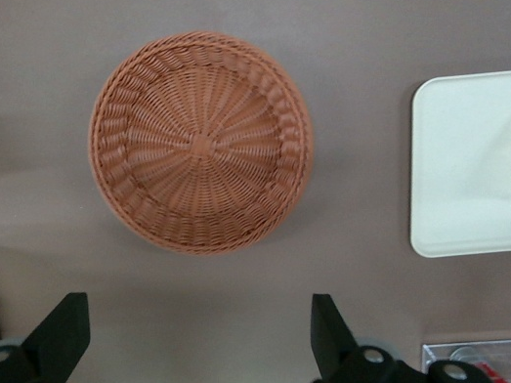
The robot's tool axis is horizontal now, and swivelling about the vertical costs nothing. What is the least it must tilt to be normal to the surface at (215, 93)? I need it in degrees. Approx. 87°
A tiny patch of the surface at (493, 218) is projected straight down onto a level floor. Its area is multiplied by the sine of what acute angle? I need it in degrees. Approx. 89°
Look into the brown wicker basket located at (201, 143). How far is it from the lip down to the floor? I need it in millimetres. Approx. 46 mm
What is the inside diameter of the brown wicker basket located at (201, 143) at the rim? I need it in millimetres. Approx. 273 mm
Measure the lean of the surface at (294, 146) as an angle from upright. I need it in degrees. Approx. 28°
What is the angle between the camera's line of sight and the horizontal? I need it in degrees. Approx. 75°
